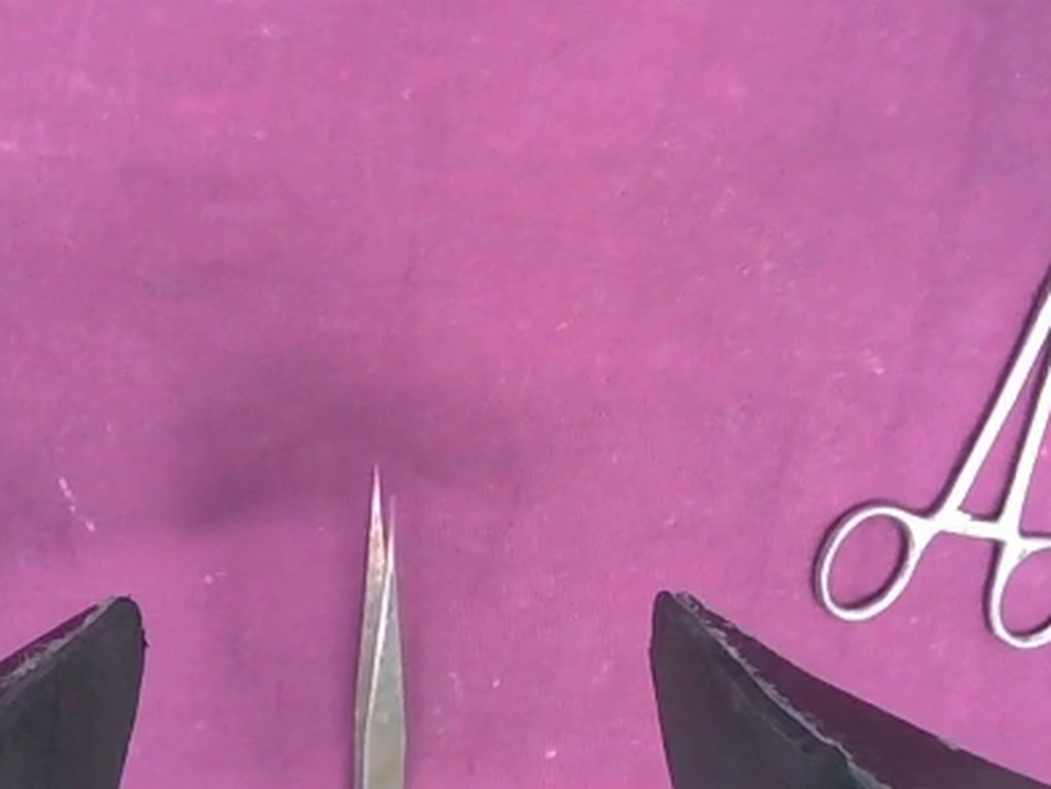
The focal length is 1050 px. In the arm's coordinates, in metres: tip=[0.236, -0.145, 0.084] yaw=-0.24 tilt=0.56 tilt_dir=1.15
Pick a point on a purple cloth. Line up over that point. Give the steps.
Purple cloth: at (92, 175)
Going straight down, the gripper lands at: (372, 461)
Error right in the image ~ -0.051 m
Error up in the image ~ 0.057 m
Image right, in the arm's axes = (cos(yaw), sin(yaw)) = (cos(-0.24), sin(-0.24)) = (0.971, -0.238)
Image up, in the arm's axes = (-sin(yaw), cos(yaw)) = (0.238, 0.971)
Move = error right * image right + error up * image up = -0.051 * (0.971, -0.238) + 0.057 * (0.238, 0.971) = (-0.036, 0.067) m
Target = tip + move = (0.236, -0.145) + (-0.036, 0.067) = (0.200, -0.078) m
Length of the move = sqrt((-0.036)**2 + 0.067**2) = 0.076 m
Lined up before the move (within 0.02 m)? 0.076 >= 0.02, so no
